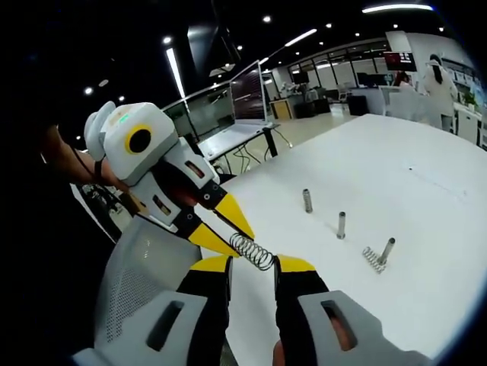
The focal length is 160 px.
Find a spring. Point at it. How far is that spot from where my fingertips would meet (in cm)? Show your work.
Where the fingertips would meet: at (254, 260), depth ~ 12.5 cm
Spring: at (253, 251), depth ~ 13.0 cm
Forward = object depth - fingertip depth = 13.0 - 12.5 = 0.5 cm
Right of the fingertips ~ -0.1 cm
Down from the fingertips ~ -0.7 cm
Total distance = sqrt(forward**2 + right**2 + down**2) = sqrt(0.5**2 + (-0.1)**2 + (-0.7)**2) = 0.9 cm
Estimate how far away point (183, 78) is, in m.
4.03
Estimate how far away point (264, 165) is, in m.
0.64
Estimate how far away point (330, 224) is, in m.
0.29
